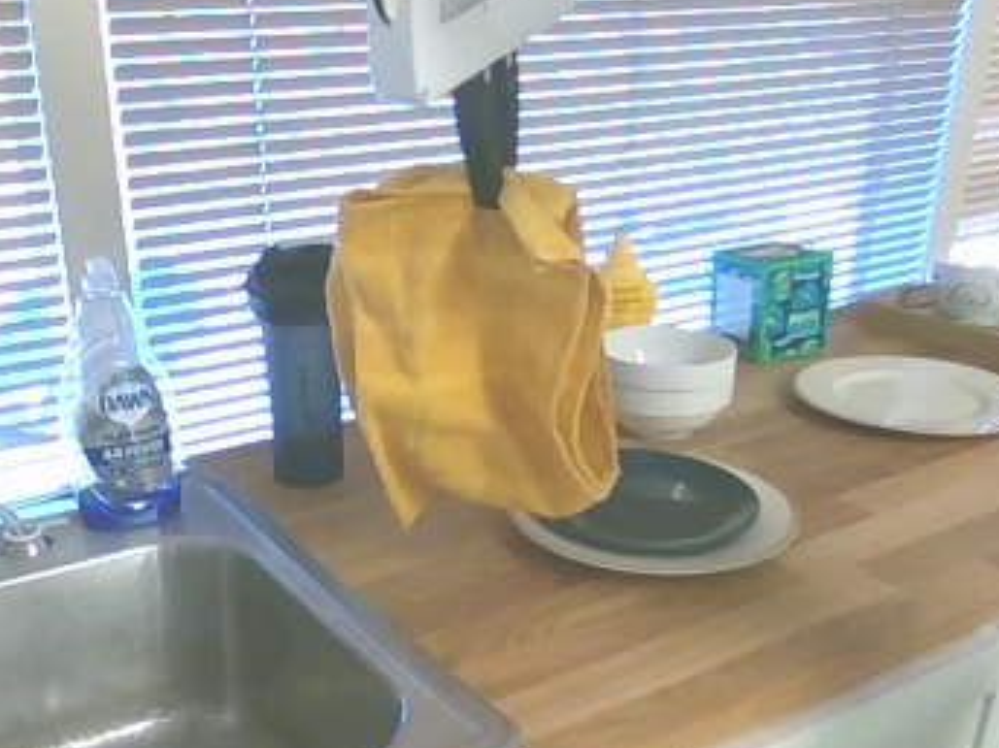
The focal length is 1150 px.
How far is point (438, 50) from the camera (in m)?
0.67
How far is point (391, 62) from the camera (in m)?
0.66
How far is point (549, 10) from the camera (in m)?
0.75
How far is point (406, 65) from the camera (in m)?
0.66
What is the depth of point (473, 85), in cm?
72.9
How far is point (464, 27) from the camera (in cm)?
68.1
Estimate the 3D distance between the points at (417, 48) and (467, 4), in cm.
5.5
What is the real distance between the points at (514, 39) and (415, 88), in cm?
10.8
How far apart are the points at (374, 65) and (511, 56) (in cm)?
12.0
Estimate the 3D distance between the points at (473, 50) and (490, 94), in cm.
4.5
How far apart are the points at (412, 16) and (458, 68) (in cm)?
5.7
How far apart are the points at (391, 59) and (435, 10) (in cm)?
3.6
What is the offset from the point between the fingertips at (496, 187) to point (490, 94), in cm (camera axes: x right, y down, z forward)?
-1.0, -4.4, -5.7
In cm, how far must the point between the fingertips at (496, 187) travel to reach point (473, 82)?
8.5
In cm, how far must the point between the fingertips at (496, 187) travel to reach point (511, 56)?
8.6
